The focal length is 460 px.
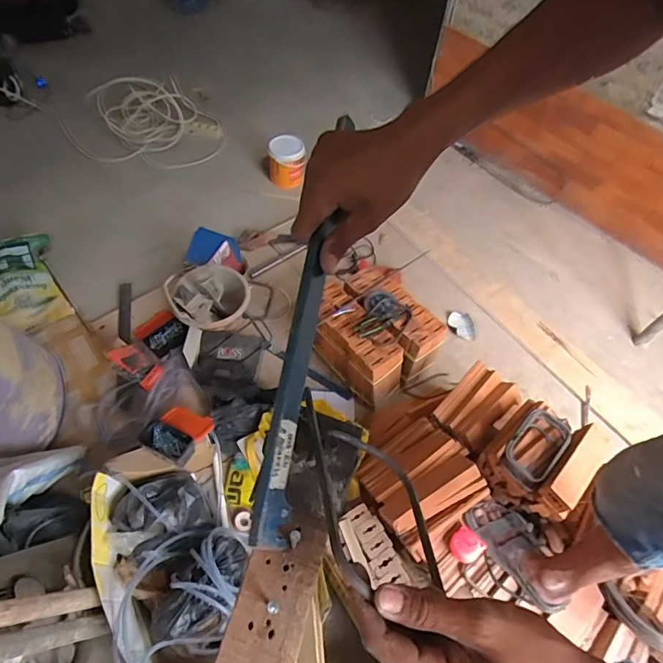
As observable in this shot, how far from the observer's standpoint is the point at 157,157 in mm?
2126

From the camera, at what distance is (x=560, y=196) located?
2084 millimetres

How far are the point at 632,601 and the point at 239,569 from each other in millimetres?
825

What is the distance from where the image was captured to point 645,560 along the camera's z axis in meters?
0.735

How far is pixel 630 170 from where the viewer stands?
1.885 meters

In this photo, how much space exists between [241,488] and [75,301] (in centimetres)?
92.7

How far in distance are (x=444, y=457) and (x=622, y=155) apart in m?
1.492

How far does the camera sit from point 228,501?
128.3 centimetres

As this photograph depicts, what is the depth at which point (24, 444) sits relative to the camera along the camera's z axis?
121.7cm

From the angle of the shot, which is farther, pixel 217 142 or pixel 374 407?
pixel 217 142

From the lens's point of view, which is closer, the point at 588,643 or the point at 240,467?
the point at 588,643

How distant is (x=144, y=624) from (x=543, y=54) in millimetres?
1192

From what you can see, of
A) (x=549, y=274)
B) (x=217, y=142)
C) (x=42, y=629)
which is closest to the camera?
(x=42, y=629)

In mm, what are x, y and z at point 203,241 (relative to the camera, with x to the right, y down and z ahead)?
(-453, -315, 1622)

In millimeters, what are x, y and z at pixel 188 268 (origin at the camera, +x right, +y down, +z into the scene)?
(-480, -206, 1526)

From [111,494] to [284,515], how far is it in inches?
37.12

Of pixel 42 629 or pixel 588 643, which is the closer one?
pixel 42 629

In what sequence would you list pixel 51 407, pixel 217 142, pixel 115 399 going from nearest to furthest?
pixel 51 407 → pixel 115 399 → pixel 217 142

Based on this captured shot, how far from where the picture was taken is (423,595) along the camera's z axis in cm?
27.6

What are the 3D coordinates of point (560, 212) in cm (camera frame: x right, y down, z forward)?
(95.9, -49.7, 206.4)

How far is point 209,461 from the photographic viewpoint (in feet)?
4.350

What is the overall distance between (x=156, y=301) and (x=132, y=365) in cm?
37.6

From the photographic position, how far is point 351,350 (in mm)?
1356
